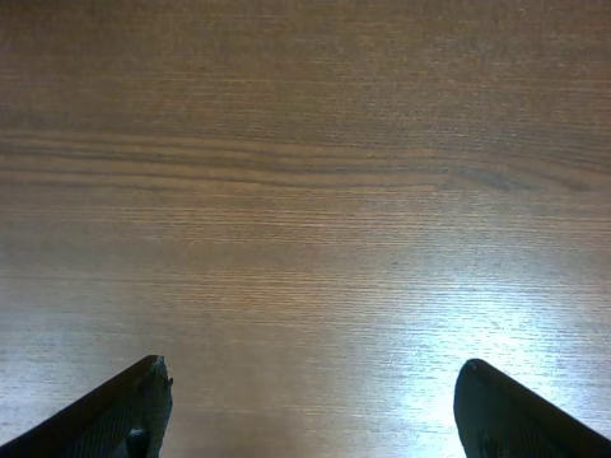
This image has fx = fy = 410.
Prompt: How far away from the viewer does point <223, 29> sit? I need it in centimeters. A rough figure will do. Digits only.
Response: 27

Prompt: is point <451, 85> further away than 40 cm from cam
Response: no

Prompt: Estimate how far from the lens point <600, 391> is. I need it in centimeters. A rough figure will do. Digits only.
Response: 31

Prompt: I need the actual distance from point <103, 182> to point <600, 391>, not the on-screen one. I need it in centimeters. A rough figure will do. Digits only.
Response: 40

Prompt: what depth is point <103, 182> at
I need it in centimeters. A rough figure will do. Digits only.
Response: 29

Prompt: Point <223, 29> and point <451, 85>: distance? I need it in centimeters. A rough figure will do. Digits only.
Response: 15

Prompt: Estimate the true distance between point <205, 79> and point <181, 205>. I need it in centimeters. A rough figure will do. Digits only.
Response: 9

